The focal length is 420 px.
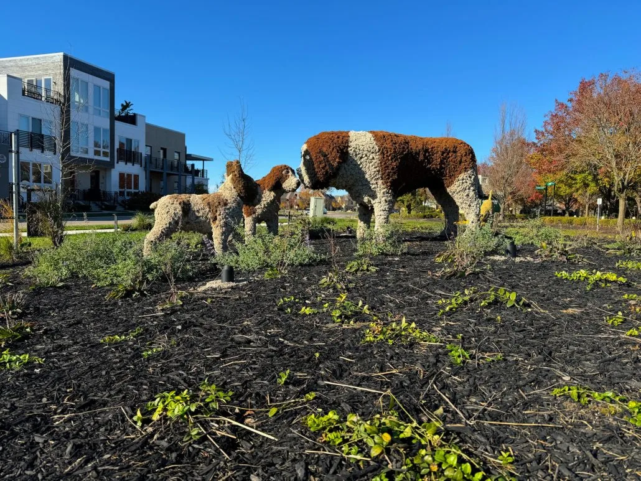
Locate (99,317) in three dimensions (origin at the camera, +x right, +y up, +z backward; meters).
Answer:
(-2.23, -0.77, -4.20)

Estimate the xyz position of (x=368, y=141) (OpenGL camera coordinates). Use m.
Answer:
(1.02, 2.11, -8.87)

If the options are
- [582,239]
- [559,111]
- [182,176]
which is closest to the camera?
[582,239]

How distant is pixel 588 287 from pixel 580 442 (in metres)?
3.18

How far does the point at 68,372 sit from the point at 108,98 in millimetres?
33251

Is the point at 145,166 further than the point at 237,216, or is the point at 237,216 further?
the point at 145,166

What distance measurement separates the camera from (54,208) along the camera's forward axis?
9906 mm

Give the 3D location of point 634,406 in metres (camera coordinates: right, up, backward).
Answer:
(1.71, -0.90, -2.26)

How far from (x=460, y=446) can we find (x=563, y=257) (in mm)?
5419

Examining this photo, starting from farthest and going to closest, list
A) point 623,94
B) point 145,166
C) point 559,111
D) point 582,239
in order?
point 145,166, point 559,111, point 623,94, point 582,239

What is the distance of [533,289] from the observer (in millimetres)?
4602

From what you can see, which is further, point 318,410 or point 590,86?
point 590,86

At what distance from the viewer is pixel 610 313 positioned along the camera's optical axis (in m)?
3.87

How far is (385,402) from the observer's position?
2447 mm

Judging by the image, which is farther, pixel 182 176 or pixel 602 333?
pixel 182 176

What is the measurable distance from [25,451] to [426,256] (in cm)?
610

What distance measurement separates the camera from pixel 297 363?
2.99m

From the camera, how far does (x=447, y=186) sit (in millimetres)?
9789

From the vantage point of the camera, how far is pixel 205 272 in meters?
6.18

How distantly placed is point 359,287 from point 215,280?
76.2 inches

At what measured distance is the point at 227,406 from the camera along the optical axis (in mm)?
2391

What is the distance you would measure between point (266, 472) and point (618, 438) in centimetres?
174

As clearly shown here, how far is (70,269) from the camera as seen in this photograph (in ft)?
19.8
